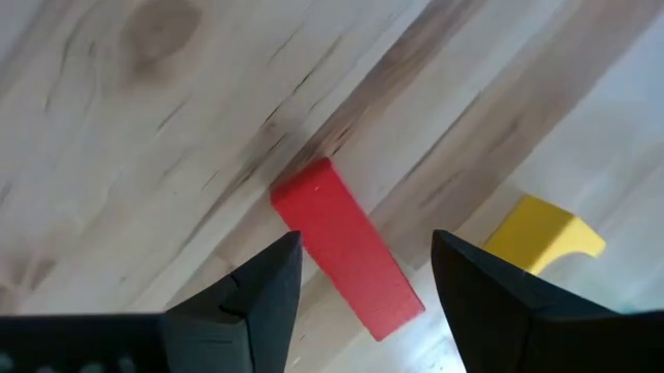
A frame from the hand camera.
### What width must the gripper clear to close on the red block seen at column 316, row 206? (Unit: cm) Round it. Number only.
3

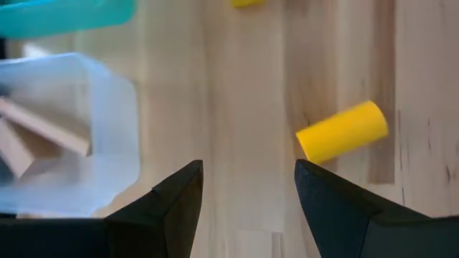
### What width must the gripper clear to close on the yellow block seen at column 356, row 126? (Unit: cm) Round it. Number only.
3

